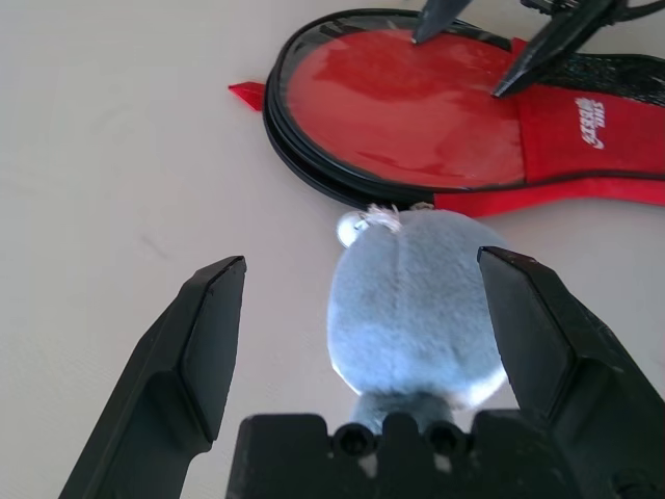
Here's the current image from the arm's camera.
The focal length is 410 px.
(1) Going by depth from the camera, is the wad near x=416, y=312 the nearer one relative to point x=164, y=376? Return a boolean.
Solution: false
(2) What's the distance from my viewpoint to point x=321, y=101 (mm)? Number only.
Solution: 260
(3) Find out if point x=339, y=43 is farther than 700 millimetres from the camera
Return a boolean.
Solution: false
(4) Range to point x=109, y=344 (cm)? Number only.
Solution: 18.3
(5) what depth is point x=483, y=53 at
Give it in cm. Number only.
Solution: 28.7
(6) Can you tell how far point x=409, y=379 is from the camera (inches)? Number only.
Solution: 5.5
